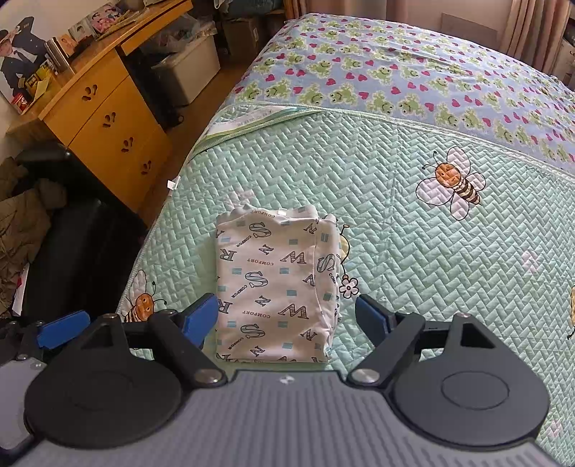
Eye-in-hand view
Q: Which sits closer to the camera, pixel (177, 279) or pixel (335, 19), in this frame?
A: Pixel (177, 279)
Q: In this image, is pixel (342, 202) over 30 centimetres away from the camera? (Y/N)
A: Y
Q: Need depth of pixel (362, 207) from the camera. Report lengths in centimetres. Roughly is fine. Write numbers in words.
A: Forty-five centimetres
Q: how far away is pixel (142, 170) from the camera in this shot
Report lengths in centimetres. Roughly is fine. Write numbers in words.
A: One hundred eight centimetres
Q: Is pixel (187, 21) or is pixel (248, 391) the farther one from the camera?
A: Pixel (187, 21)
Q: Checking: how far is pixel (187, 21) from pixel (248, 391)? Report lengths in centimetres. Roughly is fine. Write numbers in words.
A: One hundred ninety-one centimetres
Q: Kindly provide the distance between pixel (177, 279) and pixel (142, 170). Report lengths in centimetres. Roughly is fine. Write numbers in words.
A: Eighty-nine centimetres
